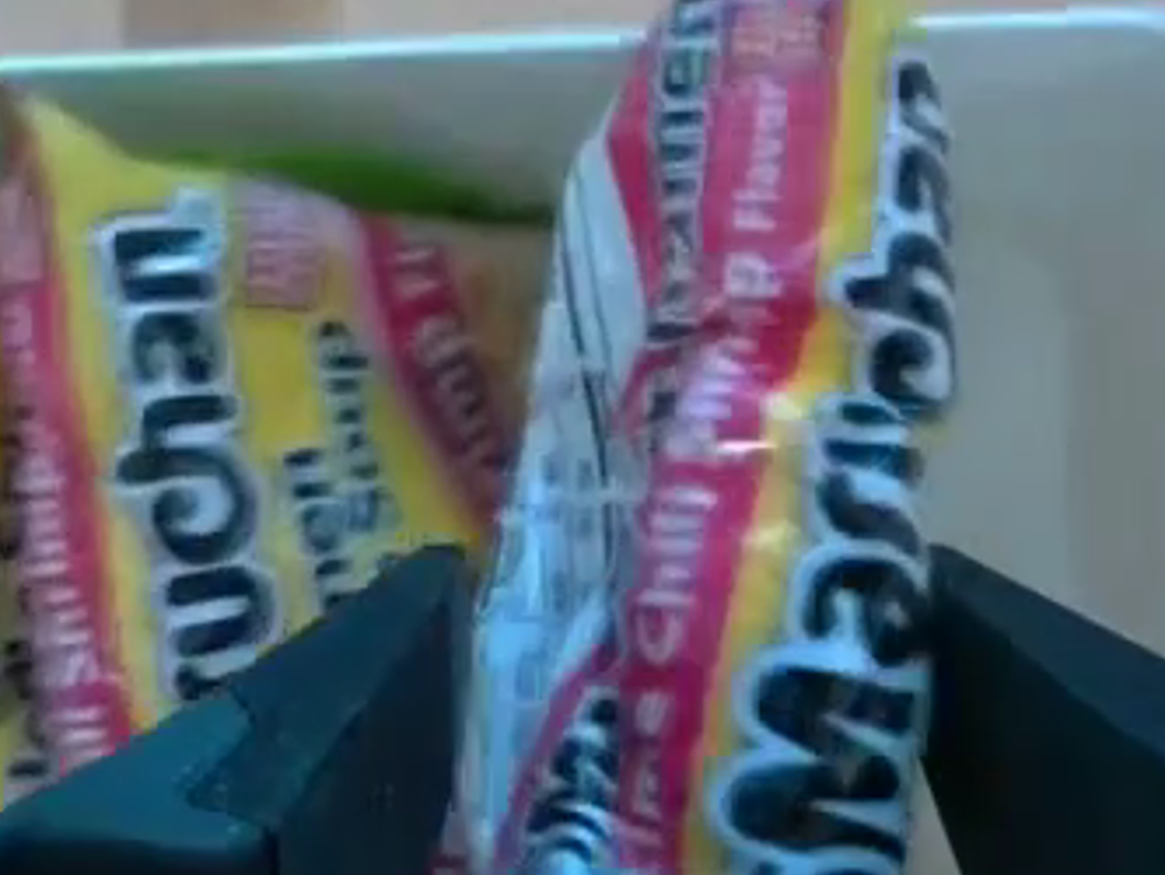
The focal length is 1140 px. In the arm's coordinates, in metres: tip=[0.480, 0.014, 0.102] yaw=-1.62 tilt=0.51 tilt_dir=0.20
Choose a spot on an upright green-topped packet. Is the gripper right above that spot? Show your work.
Upright green-topped packet: pixel (722, 449)
Going straight down, the gripper lands at: (678, 587)
Gap right in the image ≈ 0.004 m
Gap up in the image ≈ 0.012 m
Image right, in the arm's axes = (cos(yaw), sin(yaw)) = (cos(-1.62), sin(-1.62)) = (-0.049, -0.999)
Image up, in the arm's axes = (-sin(yaw), cos(yaw)) = (0.999, -0.049)
Move = gap right * image right + gap up * image up = 0.004 * (-0.049, -0.999) + 0.012 * (0.999, -0.049) = (0.012, -0.005) m
Target = tip + move = (0.480, 0.014) + (0.012, -0.005) = (0.492, 0.009) m
Distance to move = sqrt(0.012^2 + (-0.005)^2) = 0.013 m
Lined up (within 0.02 m)? 0.013 < 0.02, so yes
